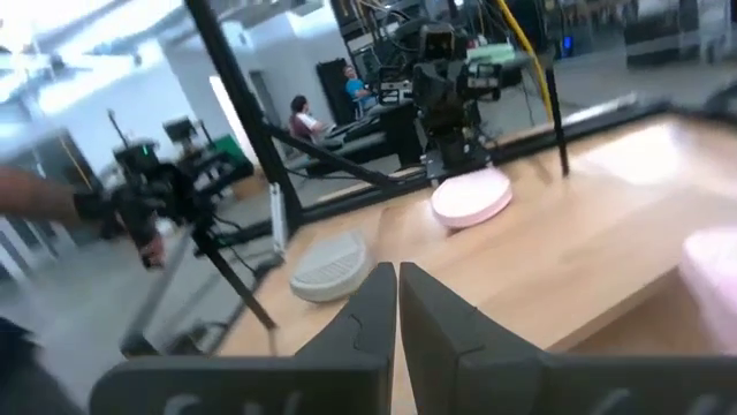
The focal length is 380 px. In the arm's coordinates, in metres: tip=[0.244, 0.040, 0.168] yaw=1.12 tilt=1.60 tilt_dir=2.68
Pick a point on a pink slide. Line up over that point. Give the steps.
Pink slide: at (472, 196)
Spot straight below the gripper: below the picture
Error right in the picture ~ 0.079 m
Error up in the picture ~ 0.348 m
Picture right, in the arm's axes = (cos(yaw), sin(yaw)) = (cos(1.12), sin(1.12)) = (0.436, 0.900)
Picture up, in the arm's axes = (-sin(yaw), cos(yaw)) = (-0.900, 0.436)
Move = error right * picture right + error up * picture up = 0.079 * (0.436, 0.900) + 0.348 * (-0.900, 0.436) = (-0.279, 0.223) m
New position = tip + move = (0.244, 0.040) + (-0.279, 0.223) = (-0.035, 0.263) m
Length of the move = sqrt((-0.279)**2 + 0.223**2) = 0.357 m
Lined up already (within 0.02 m)? 0.357 >= 0.02, so no
